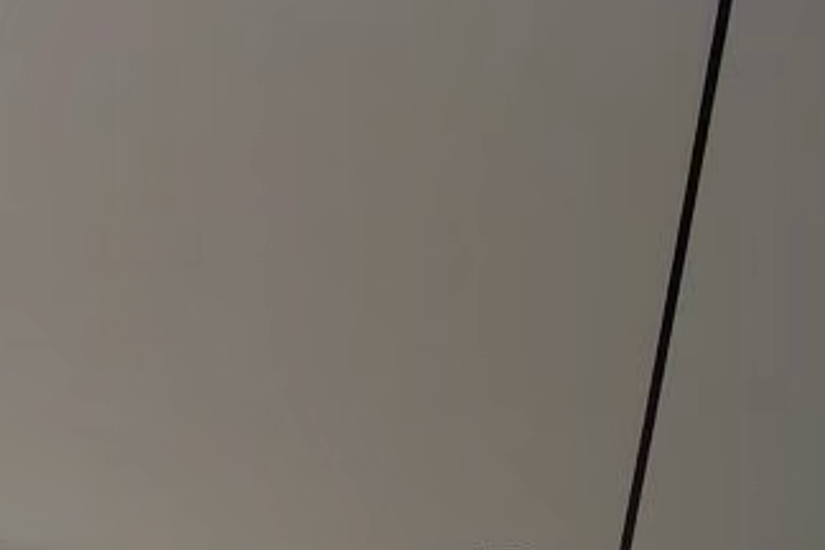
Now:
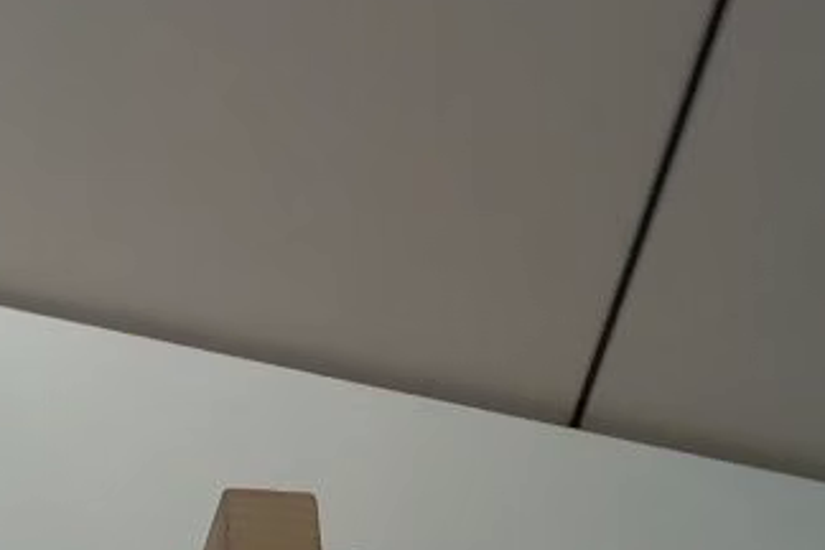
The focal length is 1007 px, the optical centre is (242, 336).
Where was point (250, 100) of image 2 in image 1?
[282, 402]
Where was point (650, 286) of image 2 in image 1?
out of view
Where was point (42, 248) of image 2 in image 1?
[102, 531]
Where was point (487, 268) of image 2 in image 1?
[494, 541]
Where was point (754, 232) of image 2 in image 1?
[722, 503]
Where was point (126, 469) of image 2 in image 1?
out of view
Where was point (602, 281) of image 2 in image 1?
out of view
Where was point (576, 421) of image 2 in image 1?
out of view
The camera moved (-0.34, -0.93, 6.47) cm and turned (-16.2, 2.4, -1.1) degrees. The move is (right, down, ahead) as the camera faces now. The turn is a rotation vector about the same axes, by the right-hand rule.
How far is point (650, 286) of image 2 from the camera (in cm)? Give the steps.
Match in image 1: out of view, so can't triangulate
Estimated depth: about 37.7 cm
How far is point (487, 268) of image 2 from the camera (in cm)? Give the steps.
Match in image 1: (494, 541)
Lens distortion: small
Without the rotation = (494, 541) rotated by (16.2, -2.4, 1.1) degrees = (444, 257)
Parallax in x = 444 - 487 = -43 px
Pixels from centre = 444 - 242 = 202 px
Depth = (focal length * move right - pixels from centre * move ahead) / parallax = (1007 * (-0.34) - 202 * 6.47) / (-43) = (-342.38 - 1306.94) / (-43) = -1649.32 / (-43) = 38.4 cm
